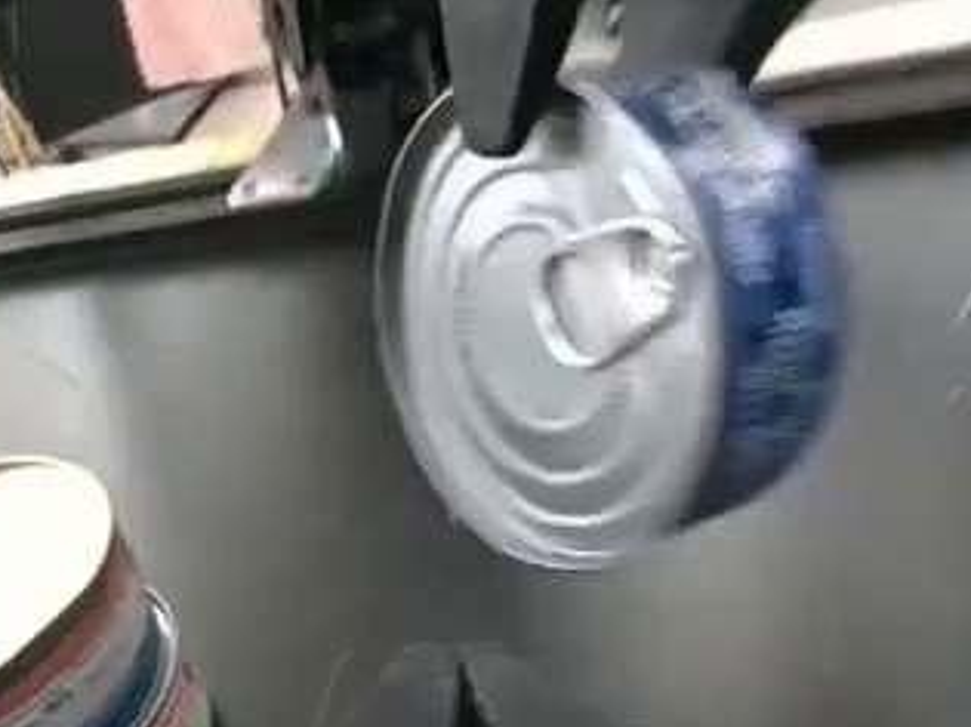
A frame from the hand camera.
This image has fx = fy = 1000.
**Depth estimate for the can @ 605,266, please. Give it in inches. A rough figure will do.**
6 in

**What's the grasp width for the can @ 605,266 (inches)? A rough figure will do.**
3 in

